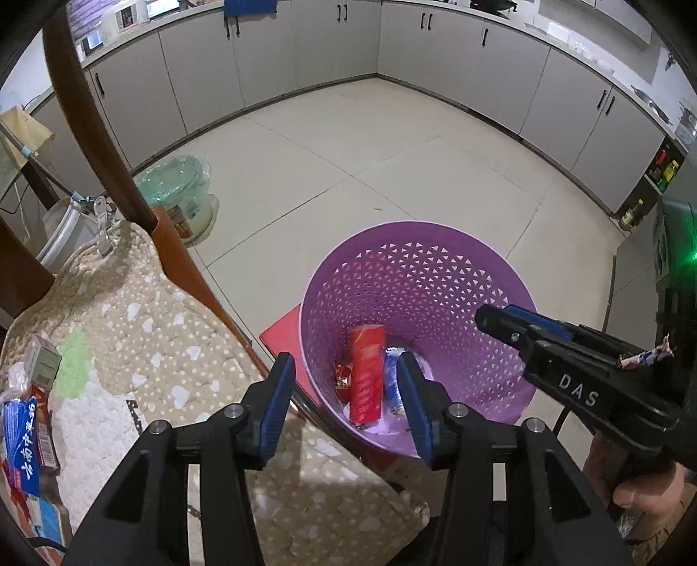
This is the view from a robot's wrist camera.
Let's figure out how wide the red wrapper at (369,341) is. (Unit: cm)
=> about 4.3 centimeters
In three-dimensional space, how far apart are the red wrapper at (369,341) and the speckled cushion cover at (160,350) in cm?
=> about 27.2 centimeters
